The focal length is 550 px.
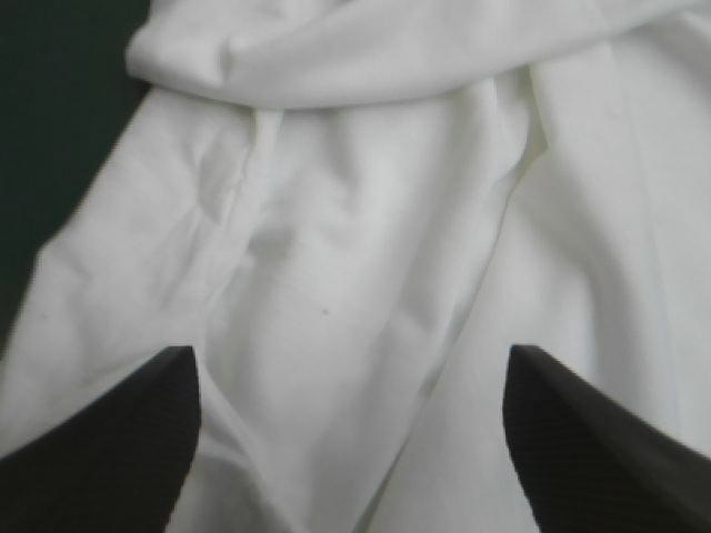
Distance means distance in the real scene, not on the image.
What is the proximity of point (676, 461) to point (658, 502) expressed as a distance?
0.012 meters

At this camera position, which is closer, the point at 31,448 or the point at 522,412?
the point at 31,448

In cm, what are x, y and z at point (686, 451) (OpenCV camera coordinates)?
(4.7, 3.0, 7.8)

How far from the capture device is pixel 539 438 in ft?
0.333

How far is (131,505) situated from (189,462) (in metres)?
0.026

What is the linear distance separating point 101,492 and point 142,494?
1.6 centimetres

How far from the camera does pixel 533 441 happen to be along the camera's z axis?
10.4cm

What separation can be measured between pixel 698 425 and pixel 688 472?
16.8cm

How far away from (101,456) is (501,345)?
0.156 metres

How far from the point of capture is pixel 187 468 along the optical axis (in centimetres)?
11.3

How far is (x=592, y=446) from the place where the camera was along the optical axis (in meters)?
0.082

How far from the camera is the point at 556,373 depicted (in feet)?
0.331

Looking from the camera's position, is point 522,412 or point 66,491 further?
point 522,412

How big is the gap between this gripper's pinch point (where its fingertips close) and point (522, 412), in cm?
3.4

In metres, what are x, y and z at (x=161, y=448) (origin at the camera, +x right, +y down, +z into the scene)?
(-0.034, 0.037, 0.099)

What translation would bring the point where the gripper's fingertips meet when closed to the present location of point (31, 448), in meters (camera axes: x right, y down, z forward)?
(-0.047, -0.002, -0.042)

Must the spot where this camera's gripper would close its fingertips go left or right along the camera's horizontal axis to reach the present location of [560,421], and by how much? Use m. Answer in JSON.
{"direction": "right", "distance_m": 0.034}

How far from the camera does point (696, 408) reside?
8.32 inches

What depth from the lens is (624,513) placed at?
0.238 feet

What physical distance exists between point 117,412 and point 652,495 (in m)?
0.076

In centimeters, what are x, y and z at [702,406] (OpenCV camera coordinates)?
(13.4, 6.4, 21.2)

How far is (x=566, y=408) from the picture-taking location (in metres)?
0.091

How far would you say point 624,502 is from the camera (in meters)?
0.073
